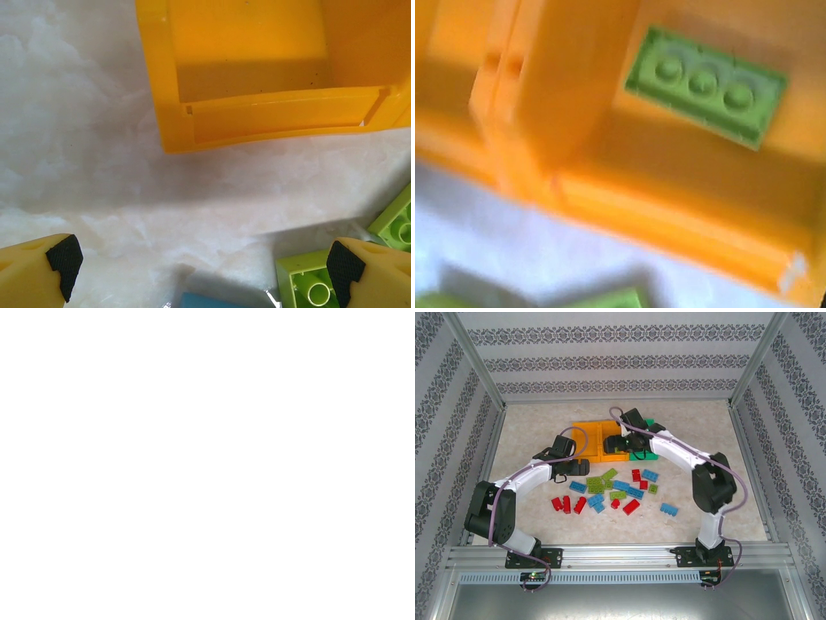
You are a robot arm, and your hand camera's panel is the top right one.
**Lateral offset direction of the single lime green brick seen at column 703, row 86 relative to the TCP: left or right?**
right

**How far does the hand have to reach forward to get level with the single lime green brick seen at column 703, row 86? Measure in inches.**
4.5

